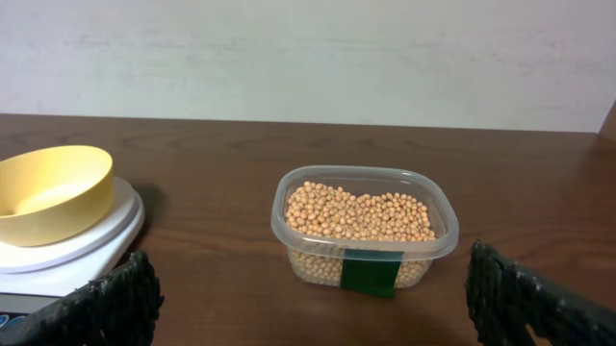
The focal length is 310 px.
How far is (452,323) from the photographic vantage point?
266mm

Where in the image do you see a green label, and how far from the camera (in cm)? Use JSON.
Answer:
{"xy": [371, 272], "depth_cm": 26.8}

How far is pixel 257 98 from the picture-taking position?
600 millimetres

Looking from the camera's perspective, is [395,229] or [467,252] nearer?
[395,229]

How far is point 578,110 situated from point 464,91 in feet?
0.757

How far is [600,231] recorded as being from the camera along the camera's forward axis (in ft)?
1.222

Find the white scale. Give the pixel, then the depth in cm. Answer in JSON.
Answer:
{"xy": [67, 254], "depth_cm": 27.8}

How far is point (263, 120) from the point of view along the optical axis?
624mm

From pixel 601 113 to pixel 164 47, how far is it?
833mm

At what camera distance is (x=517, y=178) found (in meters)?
0.470

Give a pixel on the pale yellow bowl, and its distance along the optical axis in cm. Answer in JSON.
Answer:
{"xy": [51, 193], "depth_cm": 32.9}

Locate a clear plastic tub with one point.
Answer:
(366, 228)

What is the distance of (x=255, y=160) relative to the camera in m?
0.497

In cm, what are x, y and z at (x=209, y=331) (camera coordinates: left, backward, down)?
(7.9, -25.7, 13.3)

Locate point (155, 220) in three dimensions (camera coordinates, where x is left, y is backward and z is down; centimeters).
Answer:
(17.9, -37.2, 5.9)

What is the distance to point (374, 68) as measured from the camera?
56.6 centimetres

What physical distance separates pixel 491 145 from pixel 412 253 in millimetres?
420

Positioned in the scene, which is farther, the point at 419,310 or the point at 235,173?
the point at 235,173

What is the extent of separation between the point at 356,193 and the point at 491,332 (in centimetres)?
26.2

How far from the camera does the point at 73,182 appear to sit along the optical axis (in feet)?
1.103

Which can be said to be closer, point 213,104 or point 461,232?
point 461,232
